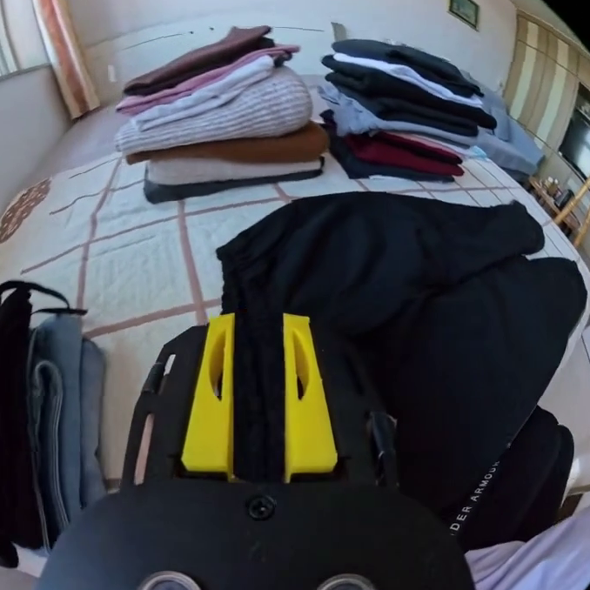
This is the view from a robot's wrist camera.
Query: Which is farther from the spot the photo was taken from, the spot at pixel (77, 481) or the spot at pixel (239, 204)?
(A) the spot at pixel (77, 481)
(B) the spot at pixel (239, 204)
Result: B
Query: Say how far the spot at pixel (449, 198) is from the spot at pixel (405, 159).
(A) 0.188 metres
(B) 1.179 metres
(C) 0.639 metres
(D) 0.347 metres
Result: A
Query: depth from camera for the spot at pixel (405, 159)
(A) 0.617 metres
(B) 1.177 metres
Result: A
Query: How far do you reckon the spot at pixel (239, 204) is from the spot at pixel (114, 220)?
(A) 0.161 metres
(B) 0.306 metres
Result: B
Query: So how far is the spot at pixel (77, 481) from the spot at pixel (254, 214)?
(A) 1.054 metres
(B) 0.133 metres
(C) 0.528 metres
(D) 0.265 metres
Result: C
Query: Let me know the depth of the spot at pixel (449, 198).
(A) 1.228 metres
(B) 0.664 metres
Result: B
